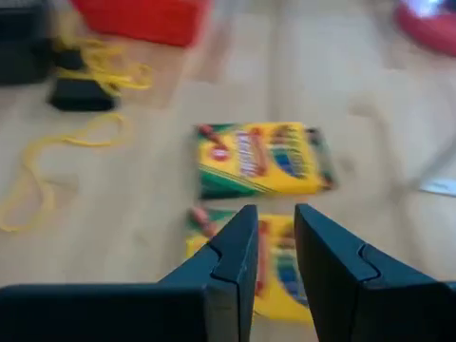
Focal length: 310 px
Q: Tell me whether the yellow-and-green crayon box at (268,160) is left or right of the red basket at (162,22) in the image.
A: right
Q: In image coordinates, must the red basket at (162,22) move up or down to reach the yellow-and-green crayon box at (268,160)?
A: down
